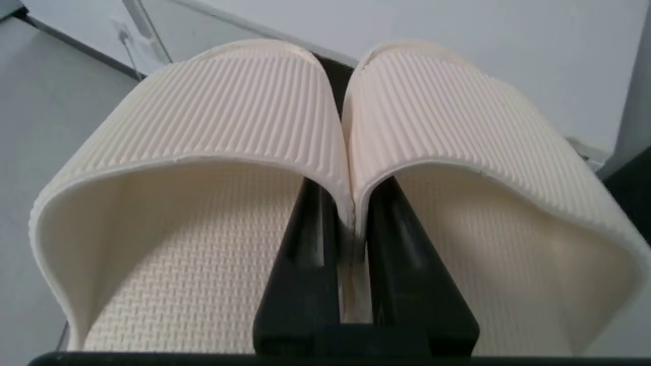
What distance is the surface at (394,27) from the camera at (centimetres)? -> 40.0cm, roughly.
Find the real distance, not the image one, between the surface at (294,19) and the surface at (394,27). [centimetres] -> Roughly 12.5cm in a straight line.
What distance is the surface at (294,19) from the camera at (centimetres)? -> 42.0cm or so.
From where this photo was taken, how far away is the surface at (346,32) (centimetres)? -> 40.1cm or so.
